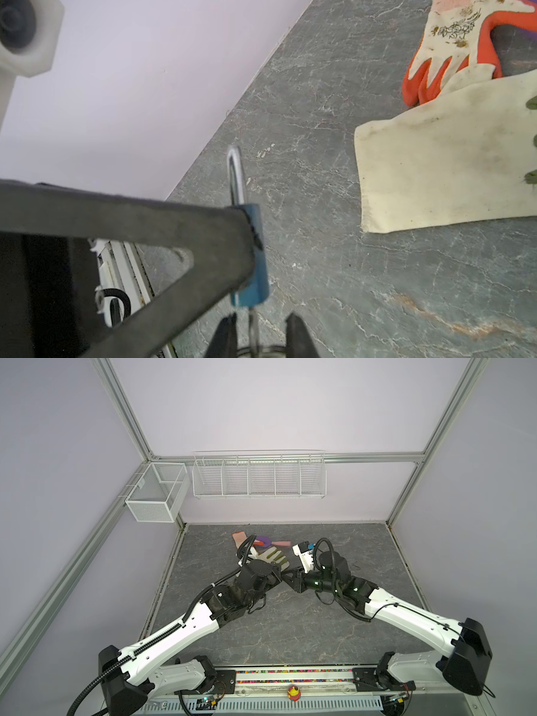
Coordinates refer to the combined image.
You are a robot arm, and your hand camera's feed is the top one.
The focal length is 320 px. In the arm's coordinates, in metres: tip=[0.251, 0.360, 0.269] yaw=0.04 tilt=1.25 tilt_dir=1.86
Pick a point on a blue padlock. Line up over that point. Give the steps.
Blue padlock: pixel (258, 286)
Where the gripper would land: (256, 335)
Error right in the image ≈ 0.011 m
Error up in the image ≈ 0.007 m
Image right, in the arm's axes = (cos(yaw), sin(yaw)) = (cos(0.04), sin(0.04)) = (0.999, 0.040)
Image up, in the arm's axes = (-sin(yaw), cos(yaw)) = (-0.040, 0.999)
Move = error right × image right + error up × image up = 0.011 × (0.999, 0.040) + 0.007 × (-0.040, 0.999) = (0.011, 0.007) m
Target = tip + move = (0.251, 0.360) + (0.011, 0.007) = (0.262, 0.367) m
Distance to move = √(0.011² + 0.007²) = 0.013 m
Lined up before the move (within 0.02 m)? 0.013 < 0.02, so yes
